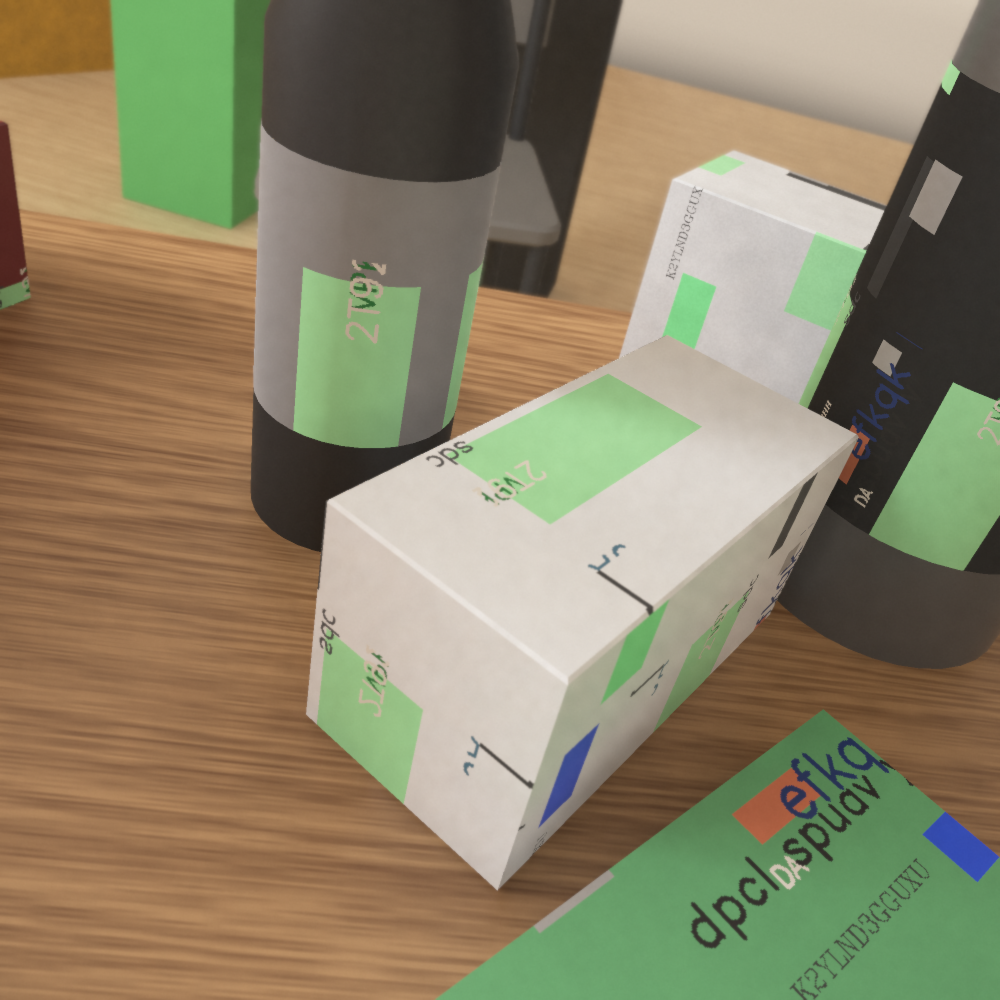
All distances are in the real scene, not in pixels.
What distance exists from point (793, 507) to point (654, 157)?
10.959 feet

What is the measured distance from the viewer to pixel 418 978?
0.189 m

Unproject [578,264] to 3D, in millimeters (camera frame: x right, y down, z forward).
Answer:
(204, -611, 2445)

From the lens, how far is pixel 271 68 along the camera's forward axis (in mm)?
212

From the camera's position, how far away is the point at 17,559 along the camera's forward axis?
257 millimetres

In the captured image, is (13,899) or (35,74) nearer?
(13,899)

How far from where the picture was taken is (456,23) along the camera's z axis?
20.0 cm

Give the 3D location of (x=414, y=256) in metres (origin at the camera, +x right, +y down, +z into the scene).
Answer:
(-0.021, -0.059, 0.227)

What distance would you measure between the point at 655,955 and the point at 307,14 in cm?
20.3

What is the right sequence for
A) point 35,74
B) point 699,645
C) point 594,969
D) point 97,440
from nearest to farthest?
1. point 594,969
2. point 699,645
3. point 97,440
4. point 35,74

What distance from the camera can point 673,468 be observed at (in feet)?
0.737

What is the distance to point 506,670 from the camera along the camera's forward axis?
6.88 inches

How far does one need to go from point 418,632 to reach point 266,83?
13.1cm

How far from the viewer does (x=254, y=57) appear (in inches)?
81.79

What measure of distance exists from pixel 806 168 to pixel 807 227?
3592mm

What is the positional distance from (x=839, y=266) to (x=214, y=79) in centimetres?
202.3

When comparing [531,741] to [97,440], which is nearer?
[531,741]

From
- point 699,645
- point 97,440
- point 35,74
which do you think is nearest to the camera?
point 699,645

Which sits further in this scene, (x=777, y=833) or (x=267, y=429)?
(x=267, y=429)

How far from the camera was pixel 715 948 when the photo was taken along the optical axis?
18.1cm

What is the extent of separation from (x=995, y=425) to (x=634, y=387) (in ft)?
0.300

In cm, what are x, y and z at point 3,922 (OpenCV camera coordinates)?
(-9.6, 8.2, 18.3)

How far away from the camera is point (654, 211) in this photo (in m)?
2.873
